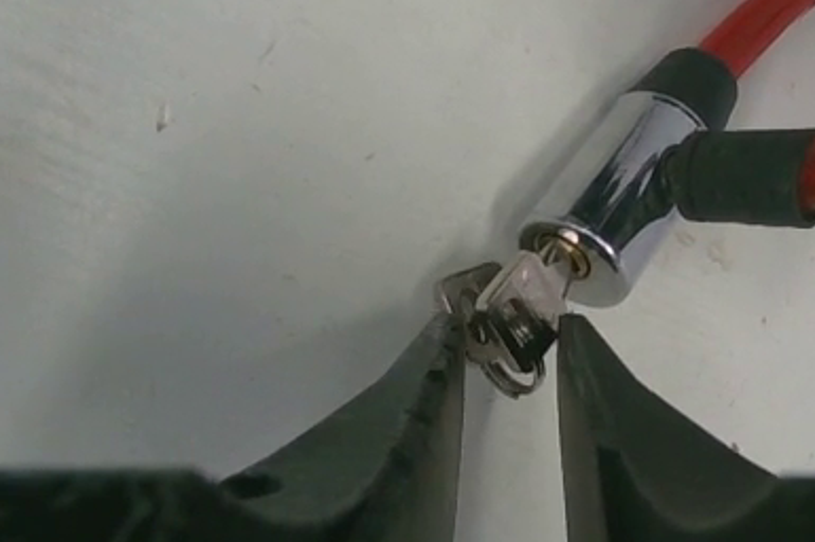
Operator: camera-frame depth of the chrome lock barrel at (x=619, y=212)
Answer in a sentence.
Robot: It's about 6.1 inches away.
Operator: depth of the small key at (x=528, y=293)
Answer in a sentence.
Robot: It's about 5.9 inches away.
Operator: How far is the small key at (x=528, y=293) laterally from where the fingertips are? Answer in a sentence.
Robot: I'd say 0.1 inches to the right.
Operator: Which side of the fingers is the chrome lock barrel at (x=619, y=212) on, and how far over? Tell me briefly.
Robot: From here, 0.8 inches to the right.
